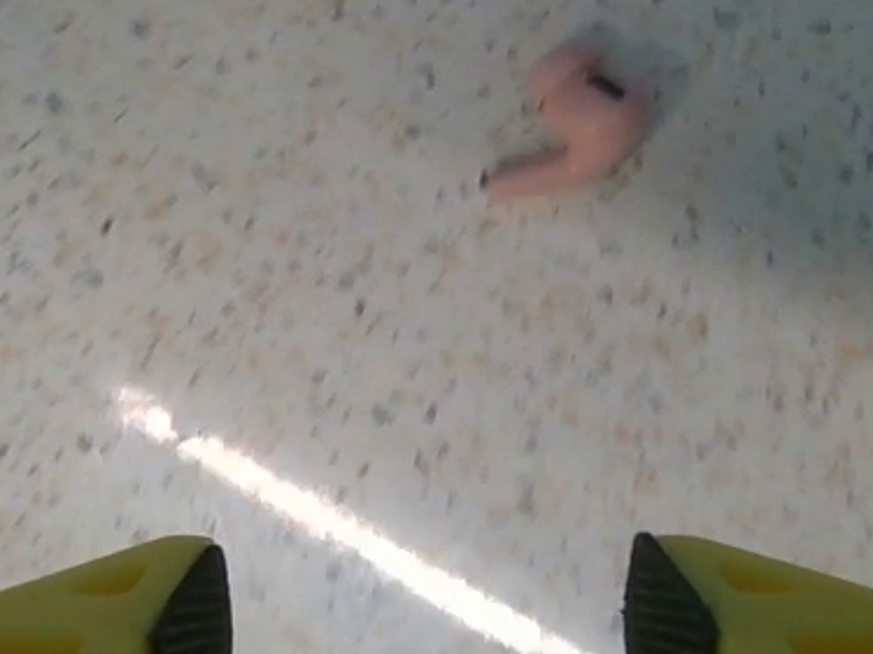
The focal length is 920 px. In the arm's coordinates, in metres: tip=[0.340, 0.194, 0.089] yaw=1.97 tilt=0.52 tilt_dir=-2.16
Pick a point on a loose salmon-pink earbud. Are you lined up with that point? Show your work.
Loose salmon-pink earbud: at (578, 124)
Spot straight below the gripper: (550, 419)
Gap right in the picture ≈ 0.007 m
Gap up in the picture ≈ 0.052 m
Picture right, in the arm's axes = (cos(yaw), sin(yaw)) = (cos(1.97), sin(1.97)) = (-0.389, 0.921)
Picture up, in the arm's axes = (-sin(yaw), cos(yaw)) = (-0.921, -0.389)
Move = gap right × picture right + gap up × picture up = 0.007 × (-0.389, 0.921) + 0.052 × (-0.921, -0.389) = (-0.051, -0.014) m
Target = tip + move = (0.340, 0.194) + (-0.051, -0.014) = (0.289, 0.180) m
Length of the move = √((-0.051)² + (-0.014)²) = 0.053 m
Lined up (within 0.02 m)? 0.053 ≥ 0.02, so no
